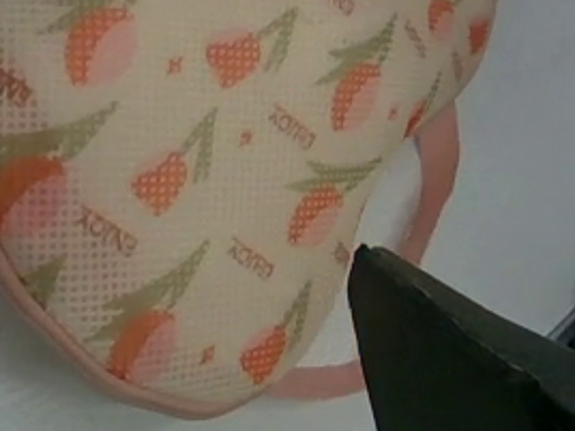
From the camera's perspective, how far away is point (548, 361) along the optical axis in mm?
99

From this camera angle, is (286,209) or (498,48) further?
(498,48)

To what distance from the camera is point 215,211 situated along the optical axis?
285 mm

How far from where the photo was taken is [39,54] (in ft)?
0.813

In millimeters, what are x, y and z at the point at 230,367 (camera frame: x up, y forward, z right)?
(-51, 292, -20)

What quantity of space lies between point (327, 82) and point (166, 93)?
0.070 metres

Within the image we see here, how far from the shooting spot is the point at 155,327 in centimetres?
27.1

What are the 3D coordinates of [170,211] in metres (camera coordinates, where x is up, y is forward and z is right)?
(0.001, 0.273, -0.038)

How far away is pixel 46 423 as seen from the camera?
302 mm

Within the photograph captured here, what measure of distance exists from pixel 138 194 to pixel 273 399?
0.146 meters

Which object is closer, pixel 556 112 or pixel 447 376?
pixel 447 376

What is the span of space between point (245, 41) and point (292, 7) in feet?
0.083

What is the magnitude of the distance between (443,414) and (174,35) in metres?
0.190

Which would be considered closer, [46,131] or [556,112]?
[46,131]

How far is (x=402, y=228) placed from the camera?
1.433 feet

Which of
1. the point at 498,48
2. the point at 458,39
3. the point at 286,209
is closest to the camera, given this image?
the point at 286,209

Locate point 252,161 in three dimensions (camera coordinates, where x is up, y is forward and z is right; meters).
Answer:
(0.019, 0.295, -0.013)

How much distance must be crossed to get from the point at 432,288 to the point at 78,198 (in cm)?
15.6

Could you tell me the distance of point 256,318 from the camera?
0.300 metres

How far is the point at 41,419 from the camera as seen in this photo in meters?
0.301

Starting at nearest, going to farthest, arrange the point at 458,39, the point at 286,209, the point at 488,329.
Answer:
the point at 488,329
the point at 286,209
the point at 458,39

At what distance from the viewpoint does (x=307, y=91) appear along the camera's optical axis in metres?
0.308

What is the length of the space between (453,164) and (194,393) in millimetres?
236
